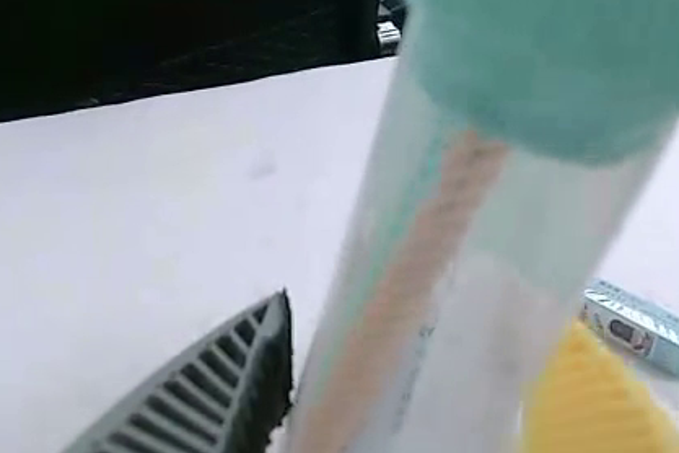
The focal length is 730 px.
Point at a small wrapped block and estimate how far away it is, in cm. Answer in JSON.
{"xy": [642, 329], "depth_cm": 29.8}
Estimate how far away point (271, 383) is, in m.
0.12
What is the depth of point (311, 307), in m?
0.32
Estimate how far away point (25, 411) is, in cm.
27.8
